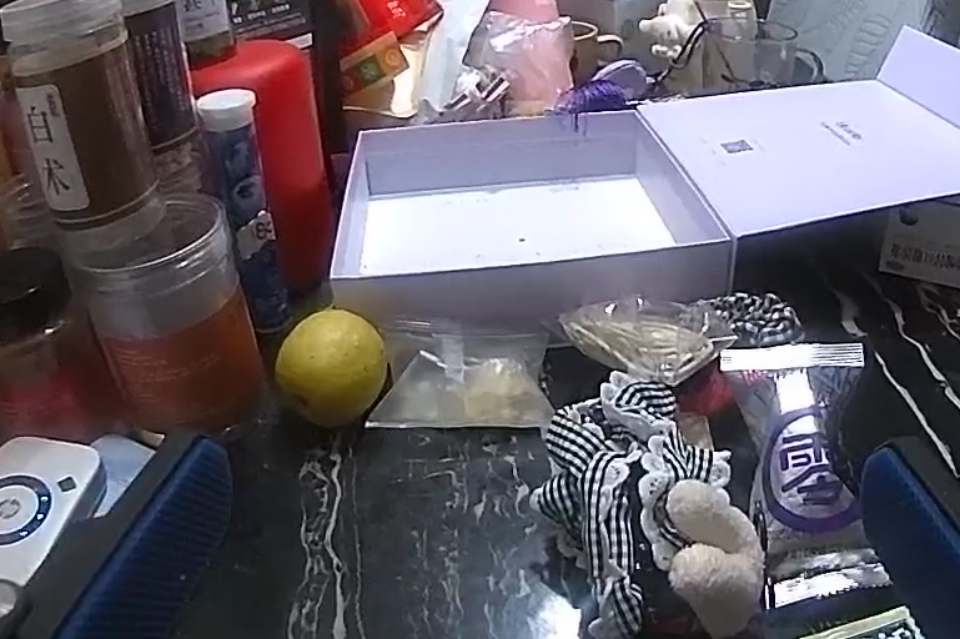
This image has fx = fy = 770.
Someone wants to drag the lemon to the purple-and-silver snack packet. Do they drag it right or left in the picture?
Answer: right
Tell me if the purple-and-silver snack packet is up or down from the lemon in this photo.
Answer: down
Hey, can you tell me if the lemon is wider than 100 millimetres?
Answer: No.
